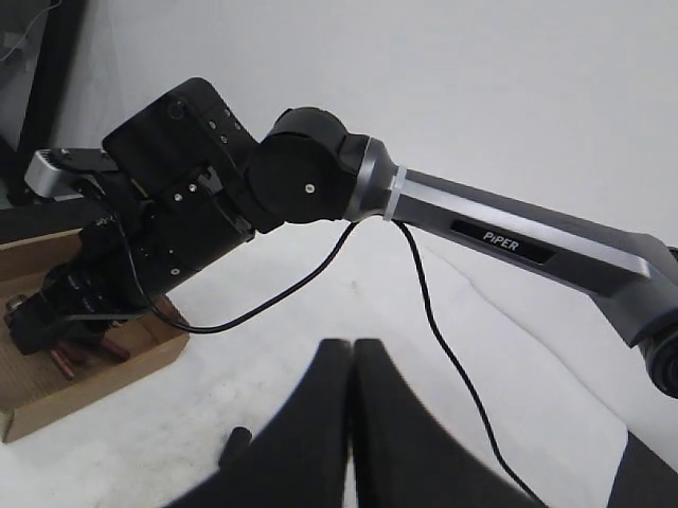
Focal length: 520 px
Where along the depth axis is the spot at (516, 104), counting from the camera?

Roughly 65.1 centimetres.

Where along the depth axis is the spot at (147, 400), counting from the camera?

Roughly 44.6 centimetres.

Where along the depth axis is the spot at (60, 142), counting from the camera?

Roughly 147.3 centimetres.

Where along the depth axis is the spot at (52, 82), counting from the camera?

Roughly 136.0 centimetres.

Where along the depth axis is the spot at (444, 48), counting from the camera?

Roughly 69.6 centimetres.

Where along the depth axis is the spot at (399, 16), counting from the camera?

Roughly 73.0 centimetres.

